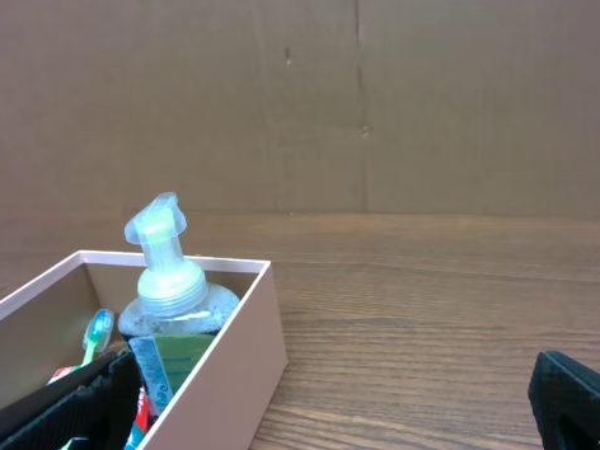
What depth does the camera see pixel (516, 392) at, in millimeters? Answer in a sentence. Pixel (516, 392) appears at a camera distance of 304 mm.
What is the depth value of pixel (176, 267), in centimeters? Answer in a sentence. The camera is separated from pixel (176, 267) by 26.6 cm.
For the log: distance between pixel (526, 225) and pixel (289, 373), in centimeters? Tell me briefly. Straight-line distance, pixel (526, 225) to pixel (289, 373): 39.1 cm.
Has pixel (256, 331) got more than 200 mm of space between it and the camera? yes
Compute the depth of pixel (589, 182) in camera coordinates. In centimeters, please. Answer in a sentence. The depth of pixel (589, 182) is 51.7 cm.
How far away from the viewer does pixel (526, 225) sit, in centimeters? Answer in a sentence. Measured from the camera, pixel (526, 225) is 54.2 cm away.
